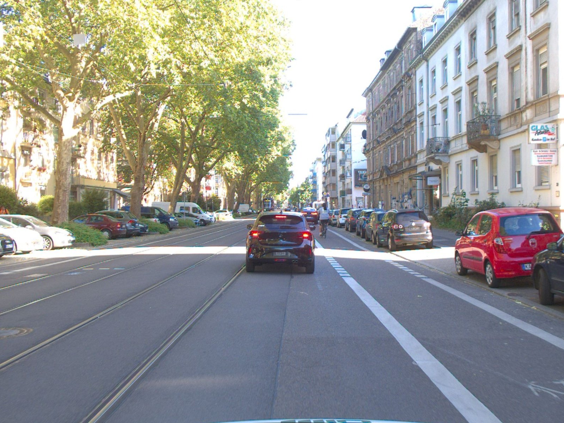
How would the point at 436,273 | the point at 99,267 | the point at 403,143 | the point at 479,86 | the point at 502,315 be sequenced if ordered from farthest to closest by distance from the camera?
the point at 403,143, the point at 479,86, the point at 99,267, the point at 436,273, the point at 502,315

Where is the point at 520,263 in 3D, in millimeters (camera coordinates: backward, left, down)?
(-11123, -4713, 978)

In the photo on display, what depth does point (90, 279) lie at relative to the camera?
13075mm

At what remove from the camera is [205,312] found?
28.1 feet

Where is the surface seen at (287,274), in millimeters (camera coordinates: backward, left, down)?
(-13421, -142, 1406)

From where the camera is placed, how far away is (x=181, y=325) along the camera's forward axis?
7.51 m

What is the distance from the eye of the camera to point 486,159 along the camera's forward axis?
29.8m

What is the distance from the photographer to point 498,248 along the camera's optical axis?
447 inches

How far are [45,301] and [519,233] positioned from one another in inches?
354

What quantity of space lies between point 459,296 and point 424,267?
5.69 metres

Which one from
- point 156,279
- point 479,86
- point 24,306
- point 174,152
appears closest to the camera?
point 24,306

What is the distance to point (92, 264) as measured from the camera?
652 inches

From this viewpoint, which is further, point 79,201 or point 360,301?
point 79,201

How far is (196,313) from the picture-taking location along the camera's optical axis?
27.5ft

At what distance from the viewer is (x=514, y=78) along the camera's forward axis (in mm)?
26419

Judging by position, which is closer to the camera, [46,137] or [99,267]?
[99,267]

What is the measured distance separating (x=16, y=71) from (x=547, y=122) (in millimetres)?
22076

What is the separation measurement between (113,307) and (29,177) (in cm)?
4364

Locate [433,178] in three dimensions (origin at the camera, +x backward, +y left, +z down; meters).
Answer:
(-38.75, -10.35, -2.13)

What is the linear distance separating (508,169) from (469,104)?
687 centimetres

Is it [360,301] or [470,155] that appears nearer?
[360,301]

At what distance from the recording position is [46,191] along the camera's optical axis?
171ft

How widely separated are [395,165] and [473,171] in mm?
22021
